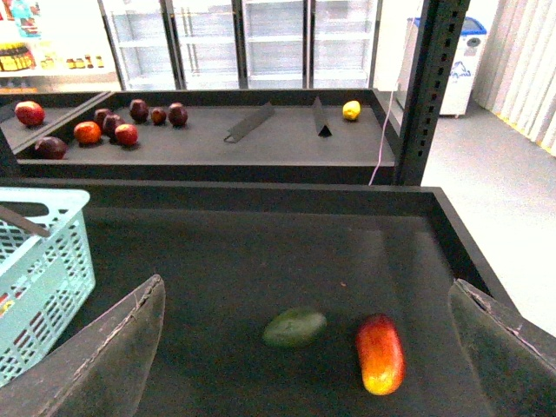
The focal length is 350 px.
The oval fruit at <381, 353> appears at a camera distance of 18.0 in.
The estimated distance from the oval fruit at <381, 353> to the spot at pixel <413, 109> is 20.2 in.
The camera is separated from the avocado at <294, 327> by 20.0 in.
In this image, the depth of the spot at pixel <57, 372> is roughly 2.5 in.
The spot at pixel <46, 216> lies at roughly 20.5 in from the camera.
From the lens, the spot at pixel <420, 234> is about 29.8 in away.
Measured point to point, the avocado at <294, 327> and the spot at pixel <231, 266> are 8.6 in apart.
The spot at pixel <231, 266> appears at a camera distance of 26.8 in.
